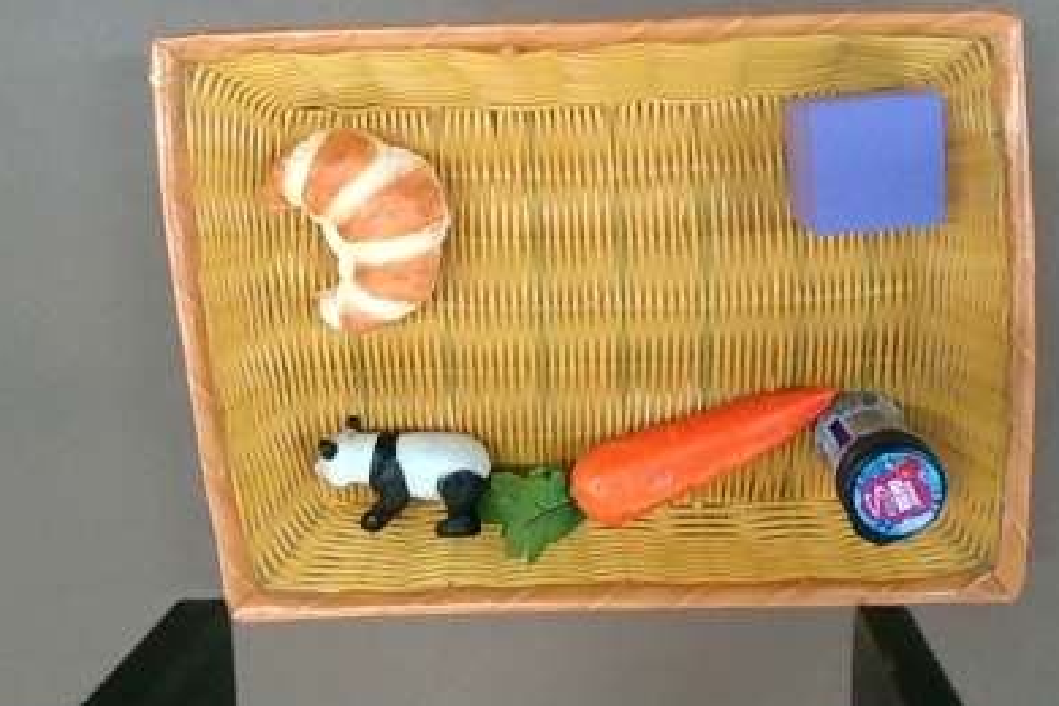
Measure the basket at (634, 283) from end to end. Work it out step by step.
Real span ≈ 39.7 cm
Opposite edges: (182, 328), (1032, 303)
Span in pixels = √((1032 - 182)² + (328 - 303)²) = 850 px
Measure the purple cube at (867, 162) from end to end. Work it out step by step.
Real span ≈ 7.1 cm
Opposite edges: (788, 168), (942, 158)
Span in pixels = √((942 - 788)² + (168 - 158)²) = 154 px
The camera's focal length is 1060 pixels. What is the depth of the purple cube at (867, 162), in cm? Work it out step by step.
Depth = focal length × real span / span in pixels = 1060 × 7.1 / 154 = 48.9 cm
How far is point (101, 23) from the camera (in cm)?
53.4
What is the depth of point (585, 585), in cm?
52.2
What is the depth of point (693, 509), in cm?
56.7
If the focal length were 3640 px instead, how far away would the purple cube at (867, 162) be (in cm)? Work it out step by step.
Depth = focal length × real span / span in pixels = 3640 × 7.1 / 154 = 167.8 cm
